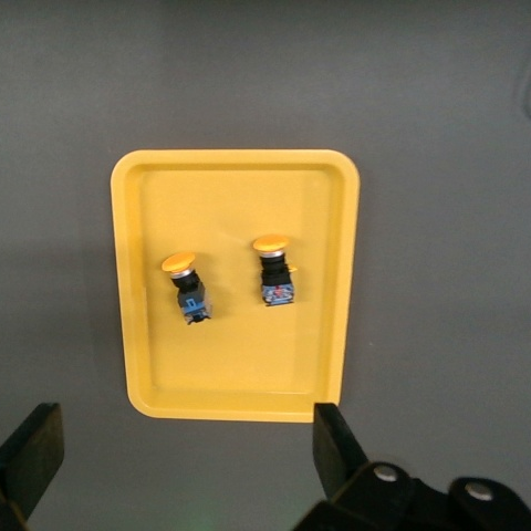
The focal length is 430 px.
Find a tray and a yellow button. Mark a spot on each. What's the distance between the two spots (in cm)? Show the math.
Tray: at (257, 362), depth: about 55.2 cm
Yellow button: at (178, 262), depth: about 48.4 cm
Offset across the image: about 16.0 cm
Depth offset = 55.2 - 48.4 = 6.8 cm
Total distance = sqrt(offset across the image^2 + depth offset^2) = sqrt(16.0^2 + 6.8^2) = 17.4 cm
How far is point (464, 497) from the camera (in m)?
0.09
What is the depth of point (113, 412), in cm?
59.3
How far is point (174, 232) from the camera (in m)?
0.51
